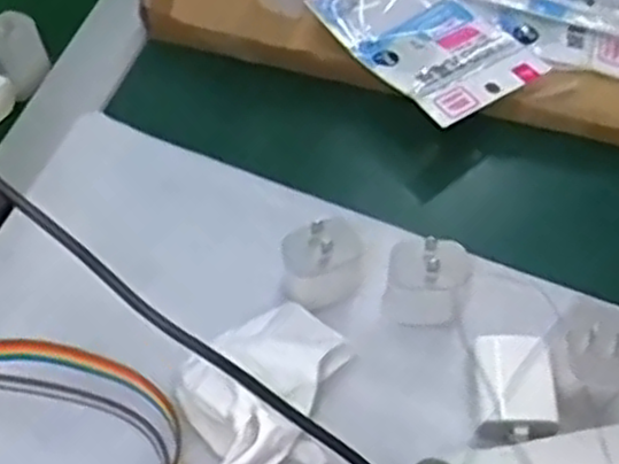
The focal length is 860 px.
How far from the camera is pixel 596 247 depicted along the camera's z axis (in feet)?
1.996

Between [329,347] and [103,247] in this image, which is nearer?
[329,347]

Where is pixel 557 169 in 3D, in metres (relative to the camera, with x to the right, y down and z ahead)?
(0.164, -0.042, 0.577)

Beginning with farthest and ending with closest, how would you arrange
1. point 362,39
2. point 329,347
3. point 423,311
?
point 362,39 > point 423,311 > point 329,347

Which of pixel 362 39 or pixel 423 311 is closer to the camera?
pixel 423 311

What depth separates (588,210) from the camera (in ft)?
1.947

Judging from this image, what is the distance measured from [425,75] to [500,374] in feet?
0.628

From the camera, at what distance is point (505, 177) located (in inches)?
22.75

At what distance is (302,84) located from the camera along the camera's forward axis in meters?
0.587

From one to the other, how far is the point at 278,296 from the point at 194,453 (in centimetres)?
9.5

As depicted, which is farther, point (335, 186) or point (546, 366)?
point (335, 186)

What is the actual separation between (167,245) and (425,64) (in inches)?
7.83

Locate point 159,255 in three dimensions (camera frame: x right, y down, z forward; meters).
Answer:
(-0.089, 0.014, 0.506)

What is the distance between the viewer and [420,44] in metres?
0.561

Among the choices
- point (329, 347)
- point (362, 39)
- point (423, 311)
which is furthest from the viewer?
point (362, 39)

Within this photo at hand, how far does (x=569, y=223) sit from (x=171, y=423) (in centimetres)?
30.5

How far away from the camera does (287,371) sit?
0.440 m

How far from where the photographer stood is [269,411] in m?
0.432

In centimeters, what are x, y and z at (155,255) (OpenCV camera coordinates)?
(-9.1, 1.4, 50.5)

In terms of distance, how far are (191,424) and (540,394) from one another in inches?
7.11

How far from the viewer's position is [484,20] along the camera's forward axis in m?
0.586

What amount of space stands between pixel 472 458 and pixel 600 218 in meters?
0.251

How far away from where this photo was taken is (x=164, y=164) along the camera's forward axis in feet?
1.765
